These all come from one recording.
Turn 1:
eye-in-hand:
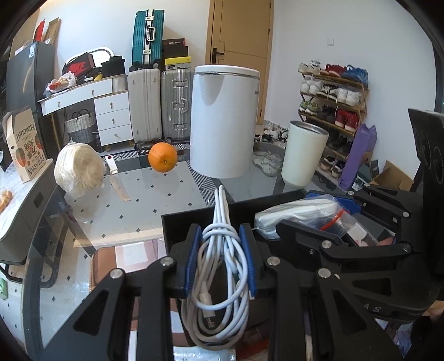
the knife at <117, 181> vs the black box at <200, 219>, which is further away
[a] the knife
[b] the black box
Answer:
[a]
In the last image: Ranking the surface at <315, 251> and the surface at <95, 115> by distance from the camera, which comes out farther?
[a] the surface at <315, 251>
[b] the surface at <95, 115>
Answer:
[b]
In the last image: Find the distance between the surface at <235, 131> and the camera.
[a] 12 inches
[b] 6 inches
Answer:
[a]
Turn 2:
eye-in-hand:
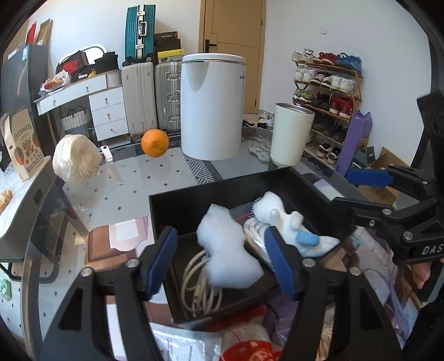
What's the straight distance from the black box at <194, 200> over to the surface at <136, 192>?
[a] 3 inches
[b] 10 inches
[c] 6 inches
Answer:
[c]
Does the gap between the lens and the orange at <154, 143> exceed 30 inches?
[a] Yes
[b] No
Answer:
[b]
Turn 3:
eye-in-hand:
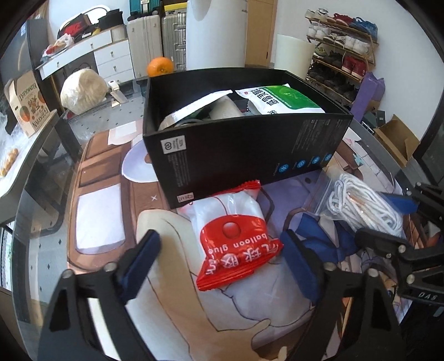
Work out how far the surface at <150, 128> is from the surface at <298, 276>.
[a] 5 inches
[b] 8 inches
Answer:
[a]
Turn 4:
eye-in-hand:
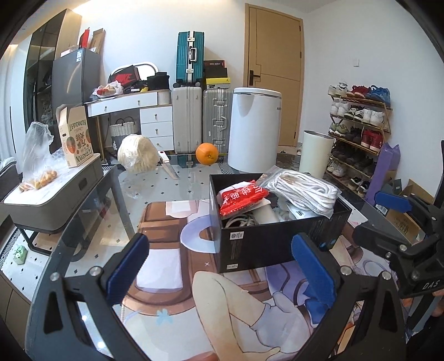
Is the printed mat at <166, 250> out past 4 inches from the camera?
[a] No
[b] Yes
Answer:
[b]
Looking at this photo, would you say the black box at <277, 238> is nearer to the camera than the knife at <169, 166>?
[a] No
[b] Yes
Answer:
[b]
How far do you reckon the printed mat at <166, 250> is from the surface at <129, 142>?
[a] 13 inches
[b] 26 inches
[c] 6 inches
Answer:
[a]
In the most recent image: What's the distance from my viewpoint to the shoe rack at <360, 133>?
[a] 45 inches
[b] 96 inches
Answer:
[a]
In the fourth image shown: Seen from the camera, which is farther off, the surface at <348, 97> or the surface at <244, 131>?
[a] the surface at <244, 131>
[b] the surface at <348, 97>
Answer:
[b]
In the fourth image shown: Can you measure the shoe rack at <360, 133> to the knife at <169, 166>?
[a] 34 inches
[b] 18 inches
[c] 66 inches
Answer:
[c]
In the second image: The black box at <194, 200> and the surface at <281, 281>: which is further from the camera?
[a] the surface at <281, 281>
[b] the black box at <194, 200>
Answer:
[b]
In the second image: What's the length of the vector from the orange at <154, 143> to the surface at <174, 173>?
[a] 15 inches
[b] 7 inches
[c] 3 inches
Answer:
[c]
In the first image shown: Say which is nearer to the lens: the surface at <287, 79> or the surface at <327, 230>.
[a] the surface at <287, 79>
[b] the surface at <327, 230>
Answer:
[b]
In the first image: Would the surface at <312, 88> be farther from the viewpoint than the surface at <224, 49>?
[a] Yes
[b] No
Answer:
[b]
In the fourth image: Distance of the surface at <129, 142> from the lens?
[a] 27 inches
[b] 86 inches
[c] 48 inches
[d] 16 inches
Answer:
[d]
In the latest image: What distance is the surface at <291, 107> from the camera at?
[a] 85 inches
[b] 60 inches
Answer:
[a]
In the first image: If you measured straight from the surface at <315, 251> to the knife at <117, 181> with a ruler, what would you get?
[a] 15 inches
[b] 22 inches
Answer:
[a]
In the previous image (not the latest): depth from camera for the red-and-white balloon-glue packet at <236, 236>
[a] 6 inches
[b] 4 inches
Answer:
[b]
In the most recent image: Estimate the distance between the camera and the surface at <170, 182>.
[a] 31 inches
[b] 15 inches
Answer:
[b]
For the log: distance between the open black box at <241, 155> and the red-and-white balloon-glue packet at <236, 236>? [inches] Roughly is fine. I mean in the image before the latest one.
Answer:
2 inches.
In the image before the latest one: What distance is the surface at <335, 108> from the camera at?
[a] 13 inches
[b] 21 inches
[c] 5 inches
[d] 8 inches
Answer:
[c]
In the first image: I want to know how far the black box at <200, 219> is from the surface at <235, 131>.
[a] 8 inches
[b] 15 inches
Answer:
[a]
